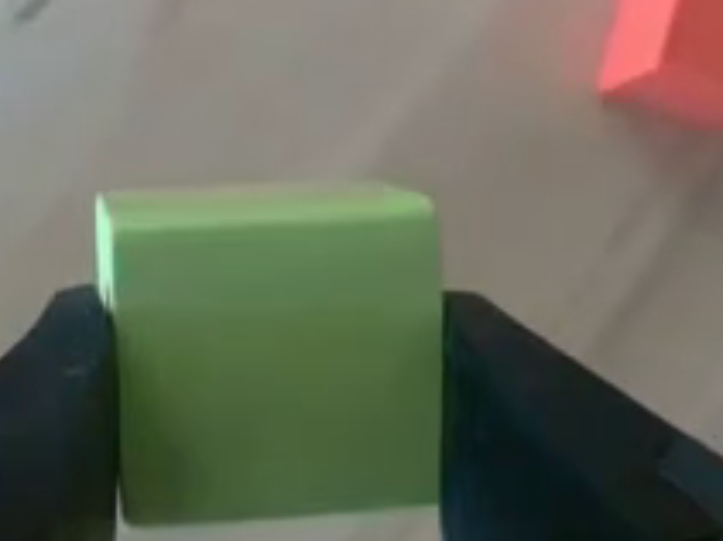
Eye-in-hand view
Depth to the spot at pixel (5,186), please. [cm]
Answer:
Its depth is about 22.8 cm.
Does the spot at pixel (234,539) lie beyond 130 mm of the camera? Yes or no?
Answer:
yes
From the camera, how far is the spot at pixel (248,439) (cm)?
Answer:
Close to 10.2 cm.
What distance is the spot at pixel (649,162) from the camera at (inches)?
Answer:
10.1 in or so.
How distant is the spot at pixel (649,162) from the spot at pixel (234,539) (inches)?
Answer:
Just about 4.8 in.
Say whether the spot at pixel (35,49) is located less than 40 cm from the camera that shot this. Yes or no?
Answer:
yes
